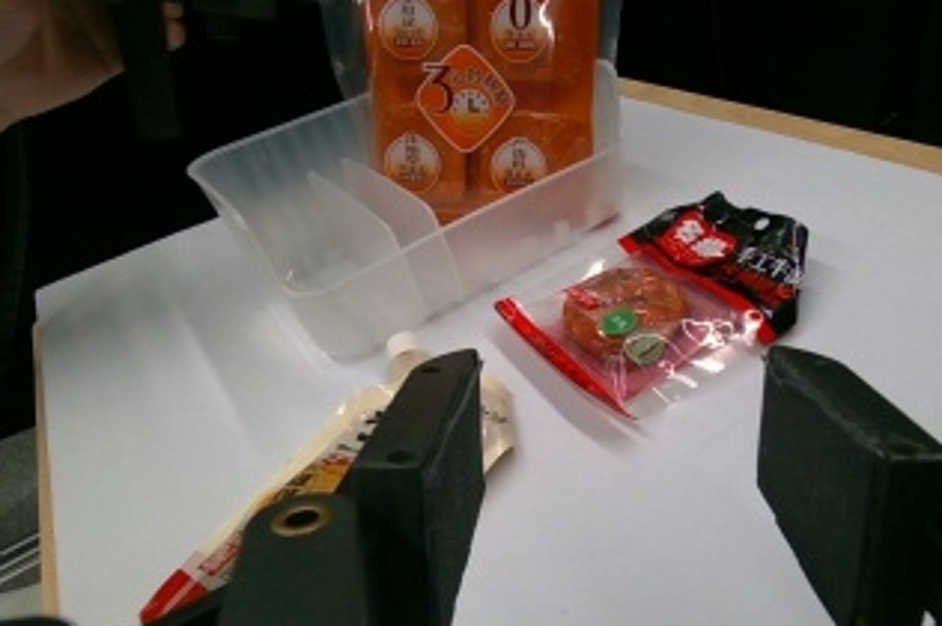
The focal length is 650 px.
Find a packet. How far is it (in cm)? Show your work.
Location: (687, 302)
Endpoints: (555, 368), (807, 232)
Size in the image = √((807 - 555)² + (368 - 232)²) = 286 px
True size ≈ 14.6 cm
Depth = focal length × true size / size in the image = 650 × 14.6 / 286 = 33.2 cm
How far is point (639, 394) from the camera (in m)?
0.29
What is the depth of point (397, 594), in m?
0.07
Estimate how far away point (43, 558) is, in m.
0.28
